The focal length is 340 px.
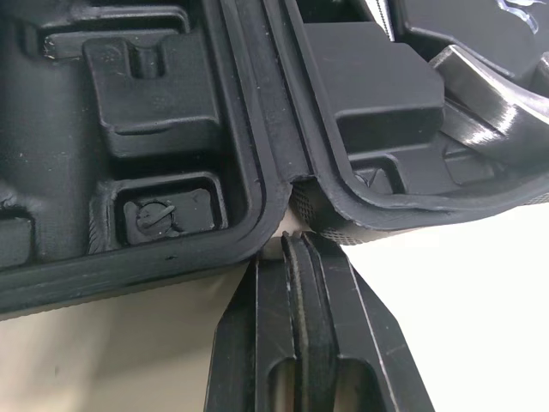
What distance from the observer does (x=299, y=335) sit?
6.1 cm

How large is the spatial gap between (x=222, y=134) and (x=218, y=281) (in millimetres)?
40

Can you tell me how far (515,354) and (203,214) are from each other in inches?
3.92

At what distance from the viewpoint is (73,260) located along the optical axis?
0.063 meters

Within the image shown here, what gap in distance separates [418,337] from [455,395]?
0.68 inches

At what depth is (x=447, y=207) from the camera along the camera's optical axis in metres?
0.075

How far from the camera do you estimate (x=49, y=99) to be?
0.289 feet

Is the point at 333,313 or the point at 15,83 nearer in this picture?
the point at 333,313

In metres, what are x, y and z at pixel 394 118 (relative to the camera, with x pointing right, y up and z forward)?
(0.033, 0.025, 0.093)

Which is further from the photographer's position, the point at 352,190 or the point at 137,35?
the point at 137,35

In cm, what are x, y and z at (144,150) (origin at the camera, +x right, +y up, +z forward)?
(-3.2, 1.4, 8.4)

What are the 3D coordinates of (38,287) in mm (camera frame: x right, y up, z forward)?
(-43, -15, 60)

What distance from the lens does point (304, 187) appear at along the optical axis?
0.081 metres

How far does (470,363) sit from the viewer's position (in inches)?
3.73

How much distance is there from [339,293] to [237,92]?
54 mm

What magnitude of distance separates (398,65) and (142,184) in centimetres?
7.9

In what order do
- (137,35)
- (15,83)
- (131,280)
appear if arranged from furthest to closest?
1. (137,35)
2. (15,83)
3. (131,280)

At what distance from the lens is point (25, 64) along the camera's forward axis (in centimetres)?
8.8

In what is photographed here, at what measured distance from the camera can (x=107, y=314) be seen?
8.6cm

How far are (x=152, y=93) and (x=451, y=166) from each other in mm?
96

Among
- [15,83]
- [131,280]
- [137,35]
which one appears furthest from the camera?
[137,35]

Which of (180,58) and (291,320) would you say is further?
(180,58)

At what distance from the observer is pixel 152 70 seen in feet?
0.296
